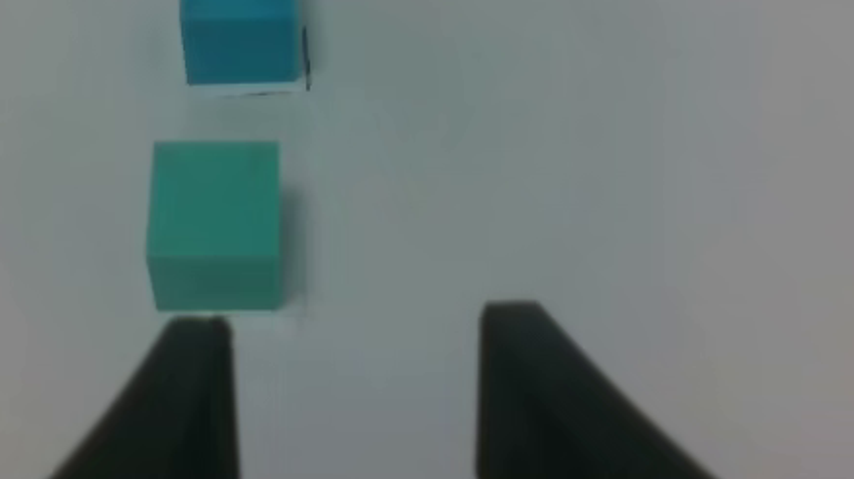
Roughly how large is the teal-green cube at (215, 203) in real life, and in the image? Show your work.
True size ≈ 5.4 cm
Edge pixels: (215, 143), (215, 310)
Apparent size = 310 − 143 = 167 px
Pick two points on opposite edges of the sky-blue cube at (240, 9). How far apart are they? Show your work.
True size ≈ 4.1 cm
Edge pixels: (180, 11), (298, 8)
Apparent size = √((298 − 180)² + (11 − 8)²) = 118 px
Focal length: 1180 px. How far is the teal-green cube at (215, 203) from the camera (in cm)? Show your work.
Distance from the camera = focal length × true size / apparent size = 1180 × 5.4 / 167 = 38.2 cm
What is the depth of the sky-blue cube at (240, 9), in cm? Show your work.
Distance from the camera = focal length × true size / apparent size = 1180 × 4.1 / 118 = 41.0 cm
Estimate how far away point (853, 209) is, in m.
0.415
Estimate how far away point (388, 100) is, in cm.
43.9
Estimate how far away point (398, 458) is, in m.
0.357
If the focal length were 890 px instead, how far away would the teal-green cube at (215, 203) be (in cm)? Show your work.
Distance from the camera = focal length × true size / apparent size = 890 × 5.4 / 167 = 28.8 cm
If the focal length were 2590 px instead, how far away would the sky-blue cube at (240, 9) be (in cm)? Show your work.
Distance from the camera = focal length × true size / apparent size = 2590 × 4.1 / 118 = 90.0 cm
